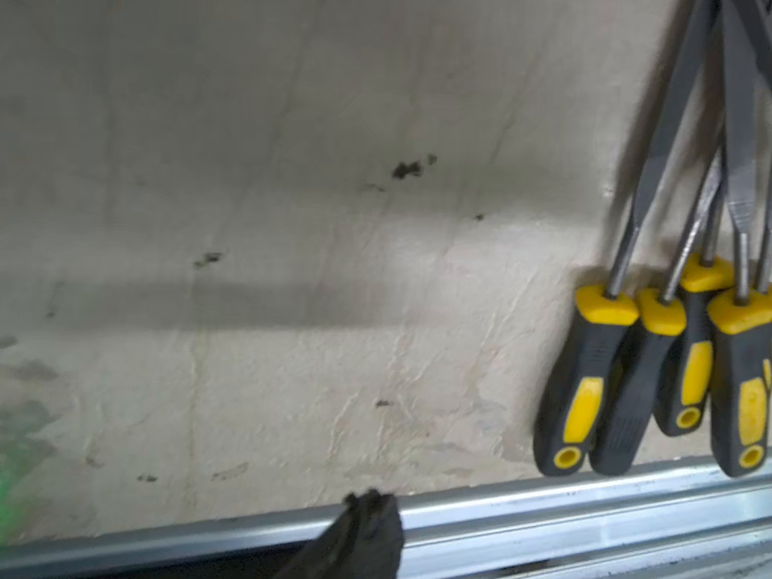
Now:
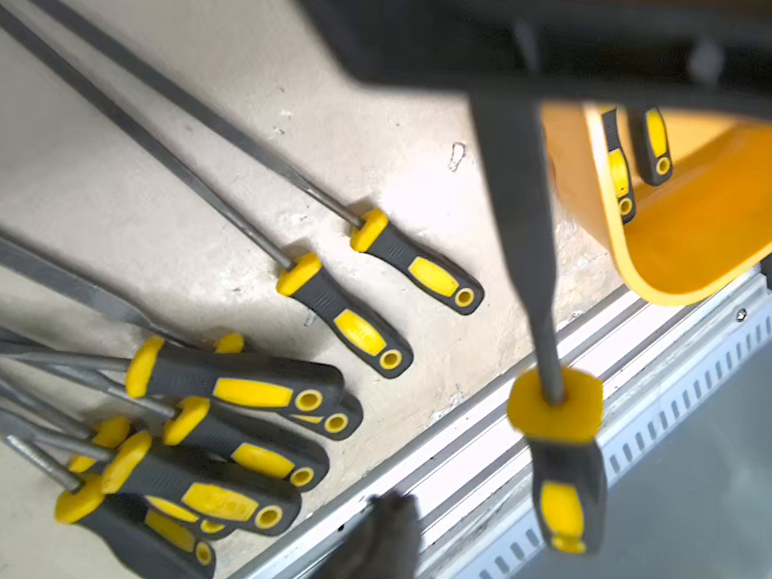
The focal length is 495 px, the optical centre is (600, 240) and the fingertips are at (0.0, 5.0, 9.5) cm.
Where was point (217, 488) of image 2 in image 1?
[761, 398]
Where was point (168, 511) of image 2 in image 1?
[692, 375]
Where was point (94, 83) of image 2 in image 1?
out of view
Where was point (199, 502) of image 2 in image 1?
[745, 397]
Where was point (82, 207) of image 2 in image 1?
out of view
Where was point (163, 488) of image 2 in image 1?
[746, 360]
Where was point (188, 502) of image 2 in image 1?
[740, 388]
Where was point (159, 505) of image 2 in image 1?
[691, 364]
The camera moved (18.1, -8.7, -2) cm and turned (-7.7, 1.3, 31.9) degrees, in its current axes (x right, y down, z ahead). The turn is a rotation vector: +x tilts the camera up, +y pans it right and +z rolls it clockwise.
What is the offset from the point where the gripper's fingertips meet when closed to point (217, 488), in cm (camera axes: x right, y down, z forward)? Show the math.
In image 1: (761, 398)
Lens distortion: small
With the camera's turn undone = (761, 398) rotated by (7.7, -1.3, -31.9) degrees = (786, 228)
Parallax in x = 786 - 217 = 569 px
Pixels from centre = 786 - 600 = 186 px
Depth = (focal length * move right - pixels from centre * move ahead) / parallax = (495 * 18.1 - 186 * (-2)) / 569 = (8959.5 - (-372)) / 569 = 9331.5 / 569 = 16.4 cm
Right of the camera ~ -12.7 cm
Down from the camera ~ 7.7 cm
From the fingertips = (right, down, depth) - fingertips = (-12.7, 7.7, 16.4) - (0.0, 5.0, 9.5) = (-12.7, 2.7, 6.9) cm
Would the fingertips close on that exact spot? no
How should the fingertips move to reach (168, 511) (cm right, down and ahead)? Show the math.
In image 1: (692, 375)
Lens distortion: small
With the camera's turn undone = (692, 375) rotated by (7.7, -1.3, -31.9) degrees = (717, 245)
Parallax in x = 717 - 168 = 549 px
Pixels from centre = 717 - 600 = 117 px
Depth = (focal length * move right - pixels from centre * move ahead) / parallax = (495 * 18.1 - 117 * (-2)) / 549 = (8959.5 - (-234)) / 549 = 9193.5 / 549 = 16.7 cm
Right of the camera ~ -14.6 cm
Down from the camera ~ 8.6 cm
From the fingertips = (right, down, depth) - fingertips = (-14.6, 8.6, 16.7) - (0.0, 5.0, 9.5) = (-14.6, 3.6, 7.2) cm
Would the fingertips close on that exact spot? no
